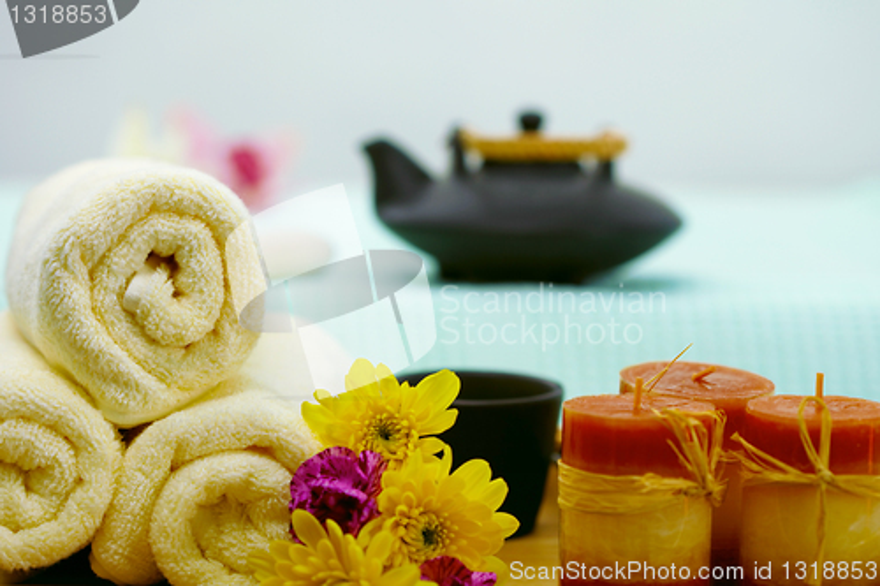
- Range to the rolled cream towel located at (210, 479)? [cm]
- Its depth is about 41.7 cm.
- Need depth of the black ceramic cup from the camera. [cm]
- 47.6 cm from the camera.
- Estimate the camera's range to the raffia tie on candle located at (652, 484). [cm]
- 40.9 cm or so.
- What's the 3D distance point (169, 407) to the orange candle located at (733, 407)? [cm]
- Estimated: 19.0 cm.
- Give me the depth of the orange candle located at (733, 407). [cm]
- The depth is 44.3 cm.
